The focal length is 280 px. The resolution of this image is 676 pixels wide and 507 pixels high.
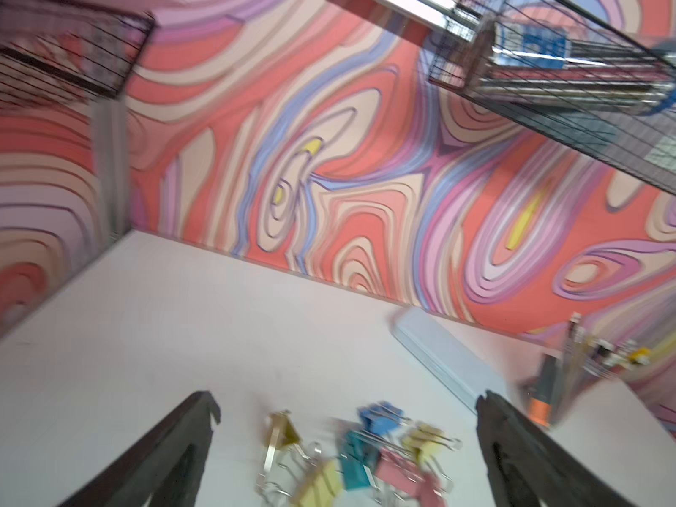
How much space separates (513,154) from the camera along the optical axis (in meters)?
0.503

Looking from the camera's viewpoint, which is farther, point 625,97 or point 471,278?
point 471,278

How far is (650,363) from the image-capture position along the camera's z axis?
0.672 meters

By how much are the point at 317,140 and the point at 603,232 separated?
60.9cm

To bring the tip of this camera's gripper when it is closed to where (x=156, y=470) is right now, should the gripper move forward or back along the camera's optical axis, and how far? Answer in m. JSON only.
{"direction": "back", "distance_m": 0.025}

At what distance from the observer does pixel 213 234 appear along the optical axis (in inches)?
22.24

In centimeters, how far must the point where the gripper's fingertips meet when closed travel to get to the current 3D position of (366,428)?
32.7

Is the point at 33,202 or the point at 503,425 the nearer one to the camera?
the point at 503,425

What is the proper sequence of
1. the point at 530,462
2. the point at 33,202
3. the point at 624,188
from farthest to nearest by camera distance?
the point at 624,188, the point at 33,202, the point at 530,462

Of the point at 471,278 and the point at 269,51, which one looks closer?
the point at 269,51

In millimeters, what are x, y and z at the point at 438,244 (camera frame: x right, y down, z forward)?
(208, -18, 581)

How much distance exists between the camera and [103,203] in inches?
18.44

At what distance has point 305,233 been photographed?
565 millimetres

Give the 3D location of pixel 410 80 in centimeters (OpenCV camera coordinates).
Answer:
(11.4, -25.6, 44.1)

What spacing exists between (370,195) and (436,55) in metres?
0.226

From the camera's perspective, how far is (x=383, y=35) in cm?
41.1

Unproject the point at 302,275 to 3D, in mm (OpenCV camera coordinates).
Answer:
(-73, 42, 591)

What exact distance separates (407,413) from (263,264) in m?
0.365

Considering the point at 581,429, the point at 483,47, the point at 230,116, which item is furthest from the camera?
the point at 581,429

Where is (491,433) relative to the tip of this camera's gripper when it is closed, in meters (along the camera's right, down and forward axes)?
(0.045, 0.002, -0.011)

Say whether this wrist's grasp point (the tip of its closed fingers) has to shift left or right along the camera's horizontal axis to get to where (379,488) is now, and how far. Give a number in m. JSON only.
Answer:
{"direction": "right", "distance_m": 0.046}

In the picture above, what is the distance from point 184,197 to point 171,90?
167 mm

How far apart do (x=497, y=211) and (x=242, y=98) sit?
50.2cm

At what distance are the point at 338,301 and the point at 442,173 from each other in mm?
296

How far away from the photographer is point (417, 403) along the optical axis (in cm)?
43.3

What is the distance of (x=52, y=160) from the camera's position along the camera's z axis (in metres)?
0.368

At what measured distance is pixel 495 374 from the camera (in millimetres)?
492
